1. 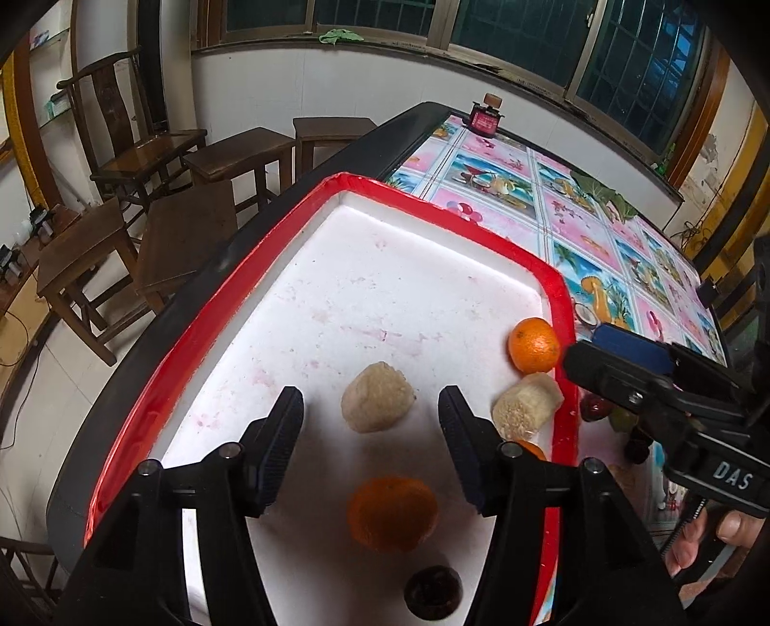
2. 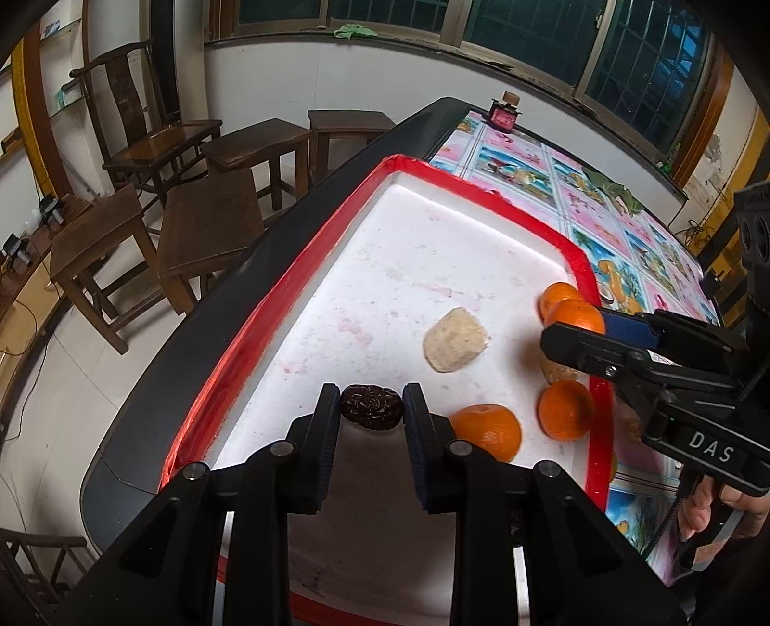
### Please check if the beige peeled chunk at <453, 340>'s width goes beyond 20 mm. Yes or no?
yes

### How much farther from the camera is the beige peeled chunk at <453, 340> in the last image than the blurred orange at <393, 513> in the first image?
50 mm

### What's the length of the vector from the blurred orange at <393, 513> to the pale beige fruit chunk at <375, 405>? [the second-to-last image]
roughly 47 mm

